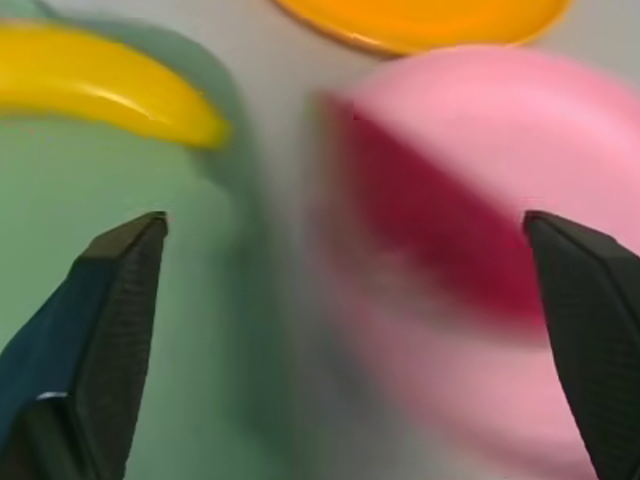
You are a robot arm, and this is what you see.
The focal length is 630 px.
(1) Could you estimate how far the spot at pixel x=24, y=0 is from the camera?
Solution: roughly 0.285 m
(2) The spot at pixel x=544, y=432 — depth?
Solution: roughly 0.223 m
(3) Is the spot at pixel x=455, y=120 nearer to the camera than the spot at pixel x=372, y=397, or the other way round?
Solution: the spot at pixel x=372, y=397
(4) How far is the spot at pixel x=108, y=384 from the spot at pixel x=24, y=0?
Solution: roughly 0.258 m
